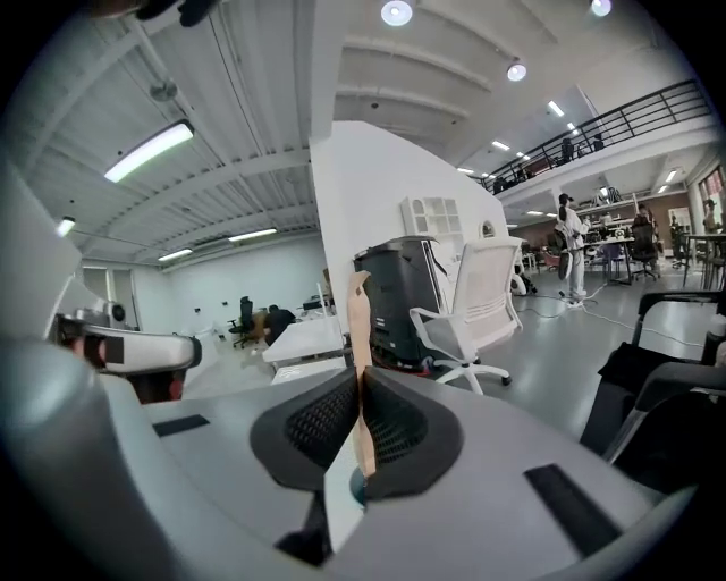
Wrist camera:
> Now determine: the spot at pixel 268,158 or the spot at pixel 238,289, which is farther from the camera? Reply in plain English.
Ranking the spot at pixel 268,158 and the spot at pixel 238,289 by depth, the farther comes out as the spot at pixel 238,289.
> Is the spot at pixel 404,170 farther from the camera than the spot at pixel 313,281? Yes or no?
no
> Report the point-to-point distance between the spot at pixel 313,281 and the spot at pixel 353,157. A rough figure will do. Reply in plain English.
The spot at pixel 353,157 lies at a distance from the spot at pixel 313,281 of about 10 feet.
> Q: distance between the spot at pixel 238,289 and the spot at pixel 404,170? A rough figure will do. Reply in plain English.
A string stretched from the spot at pixel 238,289 to the spot at pixel 404,170 would measure 16 feet.
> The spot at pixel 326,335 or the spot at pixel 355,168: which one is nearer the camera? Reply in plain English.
Depth-wise, of the spot at pixel 326,335 and the spot at pixel 355,168, the nearer is the spot at pixel 326,335.
